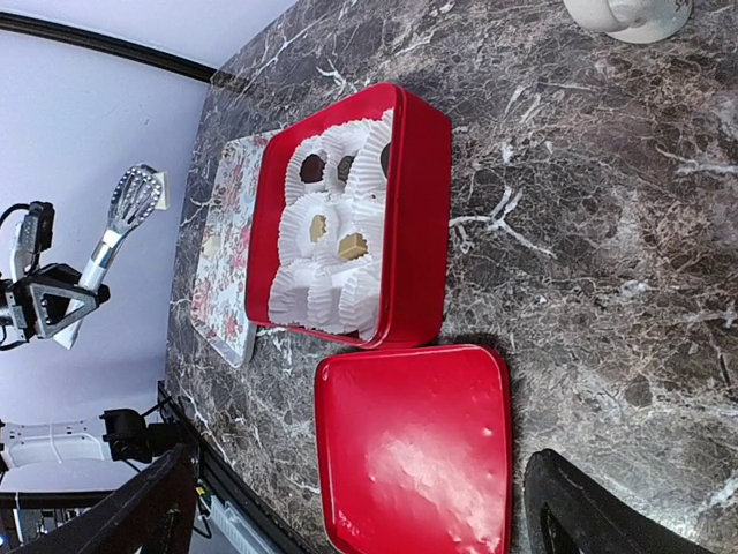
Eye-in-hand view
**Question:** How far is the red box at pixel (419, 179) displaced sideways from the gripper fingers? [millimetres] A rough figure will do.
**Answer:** That's 39mm right.

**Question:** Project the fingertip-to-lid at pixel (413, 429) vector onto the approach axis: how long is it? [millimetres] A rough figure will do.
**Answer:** 136mm ahead.

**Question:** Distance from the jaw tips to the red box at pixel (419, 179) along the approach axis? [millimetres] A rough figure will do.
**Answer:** 193mm or so.

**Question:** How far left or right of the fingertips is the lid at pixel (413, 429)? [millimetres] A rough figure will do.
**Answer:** I'd say 39mm right.

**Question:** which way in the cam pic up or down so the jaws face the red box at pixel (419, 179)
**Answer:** Move the hand up.

